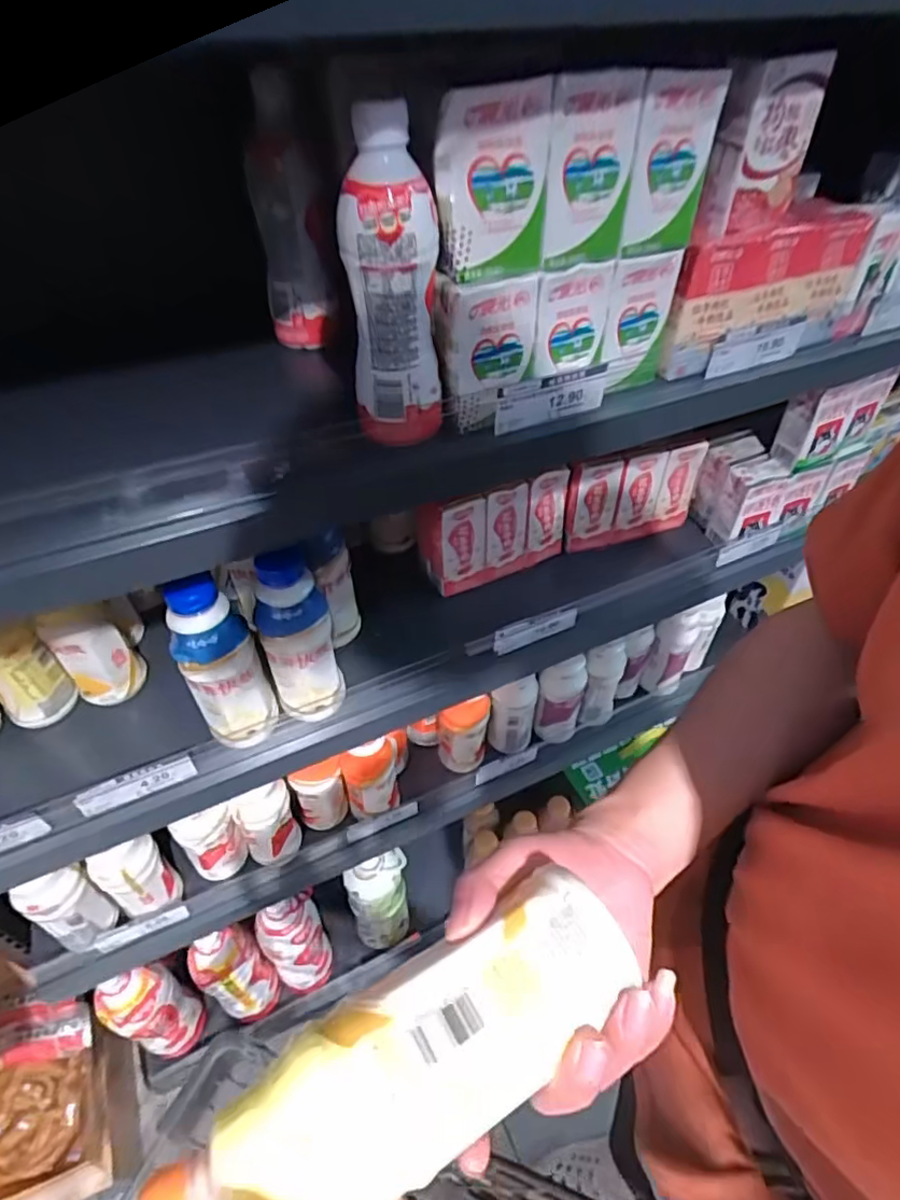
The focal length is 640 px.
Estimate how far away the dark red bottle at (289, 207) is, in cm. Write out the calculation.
Edges: (262, 66), (316, 350)
Real span ≈ 24.3 cm
Apparent span = √((316 − 262)² + (350 − 66)²) = 289 px
Distance from the camera = focal length × real span / apparent span = 640 × 24.3 / 289 = 53.8 cm
